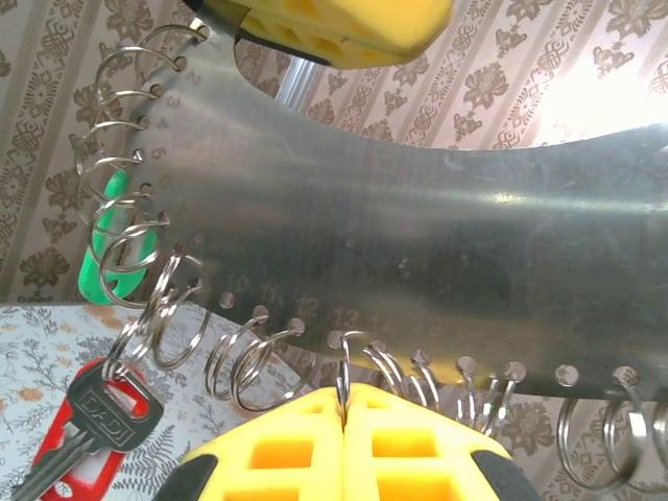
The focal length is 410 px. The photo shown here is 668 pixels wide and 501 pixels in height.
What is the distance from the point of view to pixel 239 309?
100mm

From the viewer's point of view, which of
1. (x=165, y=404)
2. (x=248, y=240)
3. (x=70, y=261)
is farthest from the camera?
(x=70, y=261)

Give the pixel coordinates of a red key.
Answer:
[65,464]

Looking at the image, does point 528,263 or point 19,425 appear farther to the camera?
point 19,425

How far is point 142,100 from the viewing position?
0.11m

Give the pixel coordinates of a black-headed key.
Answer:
(110,409)

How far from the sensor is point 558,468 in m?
0.52

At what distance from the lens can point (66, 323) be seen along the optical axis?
57.1cm

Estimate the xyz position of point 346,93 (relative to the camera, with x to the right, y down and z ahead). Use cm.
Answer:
(1.7, -29.5, 76.7)

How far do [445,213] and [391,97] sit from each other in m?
0.68

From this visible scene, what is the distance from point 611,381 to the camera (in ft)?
0.25

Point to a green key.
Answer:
(113, 251)

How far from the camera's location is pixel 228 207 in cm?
9.9

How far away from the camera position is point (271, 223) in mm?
96

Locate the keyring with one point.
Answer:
(346,378)

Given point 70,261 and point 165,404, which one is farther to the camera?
point 70,261

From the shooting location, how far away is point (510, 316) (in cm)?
8.3

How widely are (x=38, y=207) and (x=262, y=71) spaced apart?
0.44 meters

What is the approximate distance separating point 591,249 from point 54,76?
2.201 feet

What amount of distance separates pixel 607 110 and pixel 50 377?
30.08 inches

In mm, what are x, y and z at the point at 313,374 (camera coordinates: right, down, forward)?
(-43, 227, 747)
